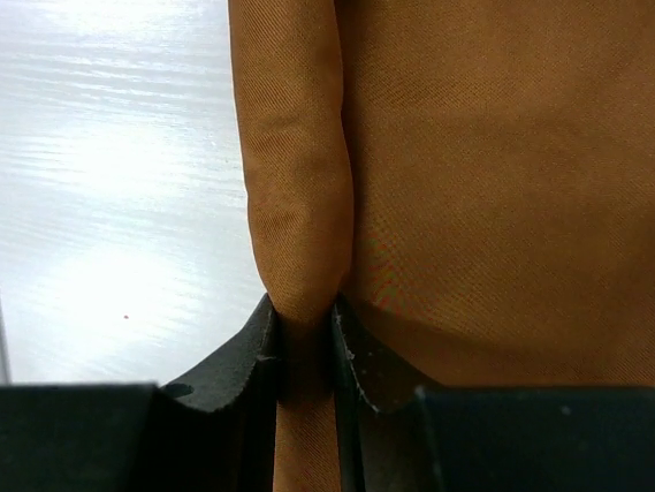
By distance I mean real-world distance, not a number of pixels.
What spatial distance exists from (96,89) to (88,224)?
5.7 cm

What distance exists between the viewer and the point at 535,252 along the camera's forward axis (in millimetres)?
124

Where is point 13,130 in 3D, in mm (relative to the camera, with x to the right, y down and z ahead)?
(-141, -52, 195)

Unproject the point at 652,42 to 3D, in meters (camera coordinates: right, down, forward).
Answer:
(0.076, -0.048, 0.107)

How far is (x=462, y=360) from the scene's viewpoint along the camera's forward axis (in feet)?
0.447

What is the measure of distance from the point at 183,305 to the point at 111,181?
59 mm

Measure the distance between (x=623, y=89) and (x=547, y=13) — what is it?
0.086 feet

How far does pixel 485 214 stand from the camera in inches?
4.95

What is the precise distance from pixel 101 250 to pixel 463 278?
150 millimetres

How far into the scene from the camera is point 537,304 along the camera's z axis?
4.98 inches

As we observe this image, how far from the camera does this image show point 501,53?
11.7 cm

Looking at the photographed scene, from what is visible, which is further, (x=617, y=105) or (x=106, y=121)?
(x=106, y=121)

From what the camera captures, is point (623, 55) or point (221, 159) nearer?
point (623, 55)

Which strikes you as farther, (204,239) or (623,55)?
(204,239)

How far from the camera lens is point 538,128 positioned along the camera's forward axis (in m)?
0.118

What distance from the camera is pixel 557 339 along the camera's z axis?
127 mm

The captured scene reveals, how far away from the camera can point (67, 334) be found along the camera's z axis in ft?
0.707
